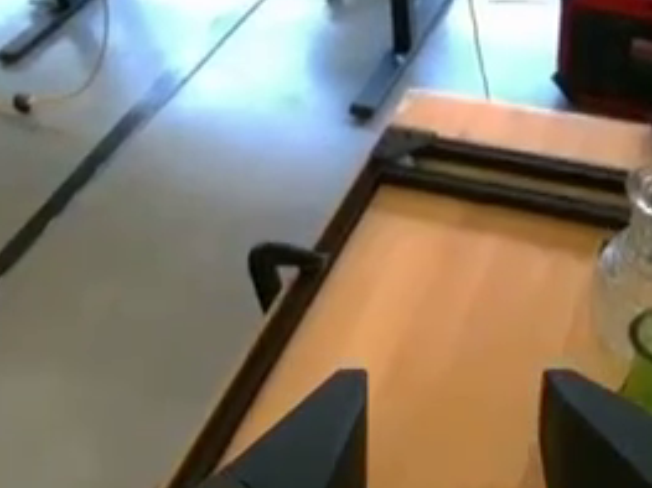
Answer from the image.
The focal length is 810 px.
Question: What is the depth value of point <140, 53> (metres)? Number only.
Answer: 2.84

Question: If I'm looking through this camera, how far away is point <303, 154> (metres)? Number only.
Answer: 2.33

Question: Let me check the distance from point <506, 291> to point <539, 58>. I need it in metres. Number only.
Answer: 1.93

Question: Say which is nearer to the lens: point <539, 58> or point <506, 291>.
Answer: point <506, 291>

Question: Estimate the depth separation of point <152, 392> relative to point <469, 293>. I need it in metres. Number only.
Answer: 1.05

